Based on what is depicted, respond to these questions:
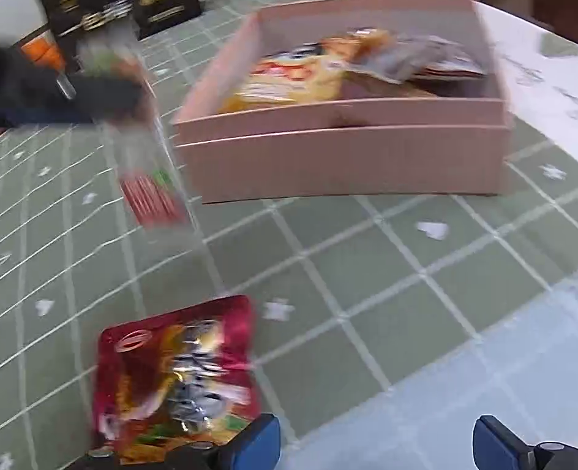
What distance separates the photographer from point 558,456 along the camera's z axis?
7.4cm

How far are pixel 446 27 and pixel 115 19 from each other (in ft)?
1.628

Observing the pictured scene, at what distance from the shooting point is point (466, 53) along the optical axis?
0.355 metres

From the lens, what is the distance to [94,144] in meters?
0.432

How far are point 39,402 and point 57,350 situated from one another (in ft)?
0.120

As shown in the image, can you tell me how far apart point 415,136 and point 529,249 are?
9.2cm

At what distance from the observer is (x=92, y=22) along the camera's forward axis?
1.977ft

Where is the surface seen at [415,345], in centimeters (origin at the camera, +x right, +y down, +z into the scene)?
(6.1, 5.3, 21.2)

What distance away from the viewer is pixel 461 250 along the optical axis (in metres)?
0.244

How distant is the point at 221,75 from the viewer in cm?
32.6

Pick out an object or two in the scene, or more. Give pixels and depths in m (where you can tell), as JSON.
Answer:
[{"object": "pink box", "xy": [345, 160], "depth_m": 0.270}, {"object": "clear packet", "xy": [152, 178]}, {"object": "red foil snack packet", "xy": [179, 386], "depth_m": 0.206}]

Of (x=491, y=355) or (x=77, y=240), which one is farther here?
(x=77, y=240)

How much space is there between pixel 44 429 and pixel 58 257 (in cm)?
14.2

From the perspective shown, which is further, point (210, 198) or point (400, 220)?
point (210, 198)

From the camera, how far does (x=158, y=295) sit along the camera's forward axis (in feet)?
0.898

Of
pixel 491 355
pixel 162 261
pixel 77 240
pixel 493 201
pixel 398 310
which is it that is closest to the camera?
pixel 491 355

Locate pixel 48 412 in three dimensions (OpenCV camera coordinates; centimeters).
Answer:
(-15.3, 9.8, 23.7)

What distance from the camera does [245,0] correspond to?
0.635 meters
